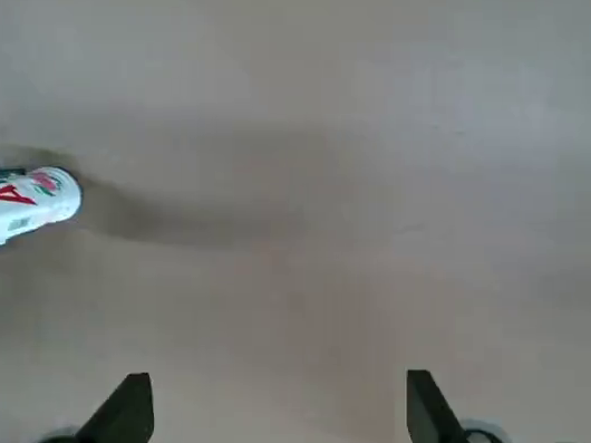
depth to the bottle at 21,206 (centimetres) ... 42.7
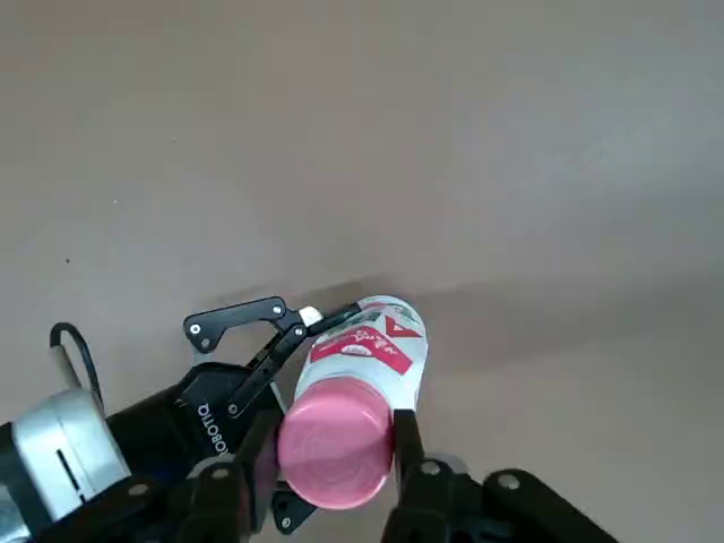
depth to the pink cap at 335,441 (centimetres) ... 13.8
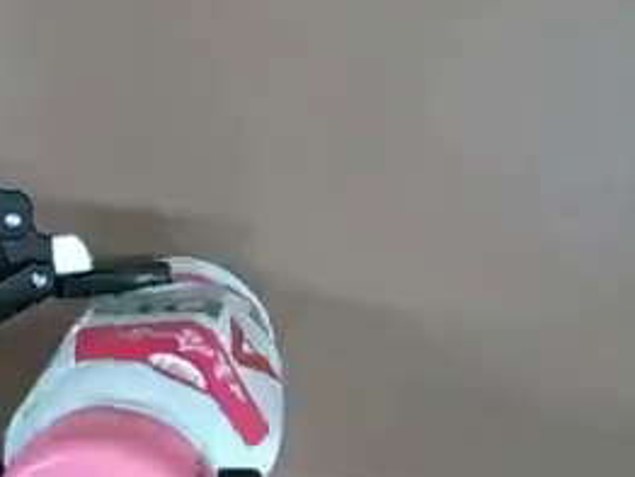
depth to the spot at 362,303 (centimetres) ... 34.6
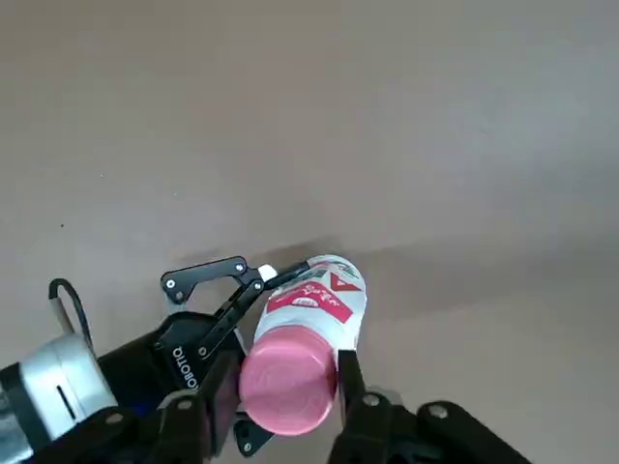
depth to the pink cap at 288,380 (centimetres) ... 14.1
